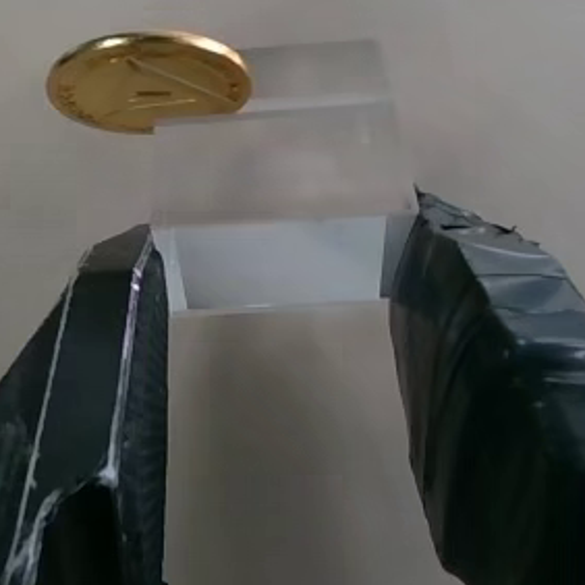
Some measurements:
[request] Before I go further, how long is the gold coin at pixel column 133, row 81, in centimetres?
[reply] 2.6
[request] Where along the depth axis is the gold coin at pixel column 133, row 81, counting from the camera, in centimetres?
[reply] 10.4
